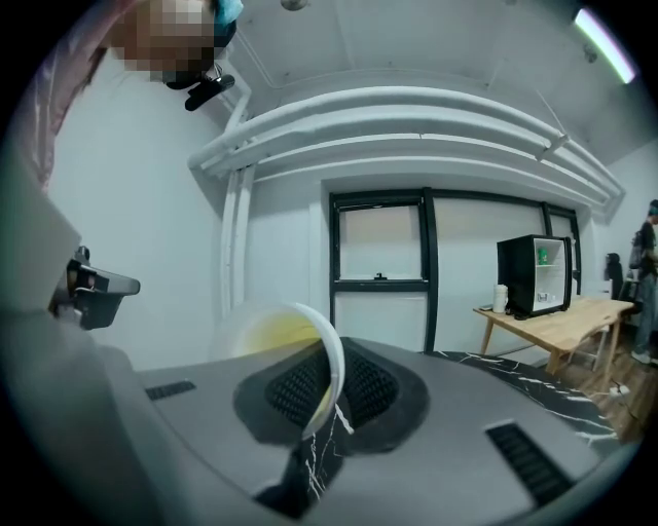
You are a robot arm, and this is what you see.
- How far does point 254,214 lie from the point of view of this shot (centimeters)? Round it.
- approximately 137 centimeters
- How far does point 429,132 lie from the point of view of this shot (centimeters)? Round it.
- approximately 78 centimeters
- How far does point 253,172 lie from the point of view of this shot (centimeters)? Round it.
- approximately 120 centimeters
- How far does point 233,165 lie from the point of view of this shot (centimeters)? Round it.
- approximately 111 centimeters
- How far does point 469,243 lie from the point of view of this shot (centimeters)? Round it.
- approximately 117 centimeters
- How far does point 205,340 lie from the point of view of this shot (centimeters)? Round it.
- approximately 115 centimeters
